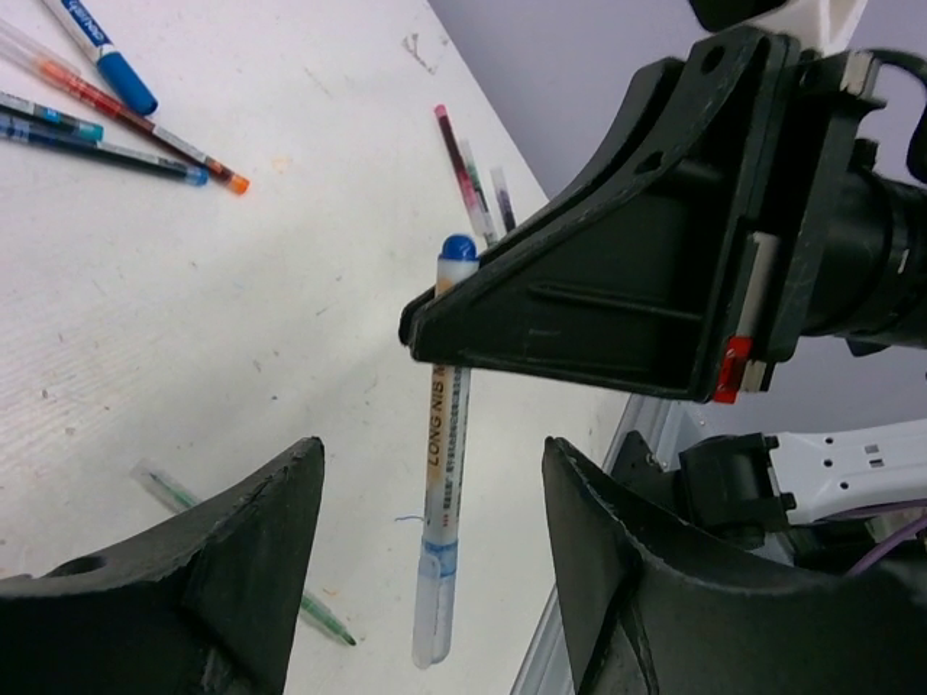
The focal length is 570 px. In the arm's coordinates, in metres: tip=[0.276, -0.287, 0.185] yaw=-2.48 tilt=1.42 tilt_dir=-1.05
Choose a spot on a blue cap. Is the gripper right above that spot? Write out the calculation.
Blue cap: at (113, 68)
Spot straight below the gripper: (185, 543)
Gap right in the picture ≈ -0.102 m
Gap up in the picture ≈ 0.232 m
Picture right, in the arm's axes = (cos(yaw), sin(yaw)) = (cos(-2.48), sin(-2.48)) = (-0.789, -0.614)
Picture up, in the arm's axes = (-sin(yaw), cos(yaw)) = (0.614, -0.789)
Move = gap right × picture right + gap up × picture up = -0.102 × (-0.789, -0.614) + 0.232 × (0.614, -0.789) = (0.223, -0.120) m
New position = tip + move = (0.276, -0.287) + (0.223, -0.120) = (0.499, -0.407) m
Length of the move = √(0.223² + (-0.120)²) = 0.253 m
Lined up (within 0.02 m)? 0.253 ≥ 0.02, so no
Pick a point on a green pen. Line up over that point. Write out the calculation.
Green pen: at (160, 484)
Spot straight below the gripper: (185, 543)
Gap right in the picture ≈ -0.017 m
Gap up in the picture ≈ 0.024 m
Picture right, in the arm's axes = (cos(yaw), sin(yaw)) = (cos(-2.48), sin(-2.48)) = (-0.789, -0.614)
Picture up, in the arm's axes = (-sin(yaw), cos(yaw)) = (0.614, -0.789)
Move = gap right × picture right + gap up × picture up = -0.017 × (-0.789, -0.614) + 0.024 × (0.614, -0.789) = (0.028, -0.008) m
New position = tip + move = (0.276, -0.287) + (0.028, -0.008) = (0.304, -0.295) m
Length of the move = √(0.028² + (-0.008)²) = 0.029 m
Lined up already (within 0.02 m)? 0.029 ≥ 0.02, so no
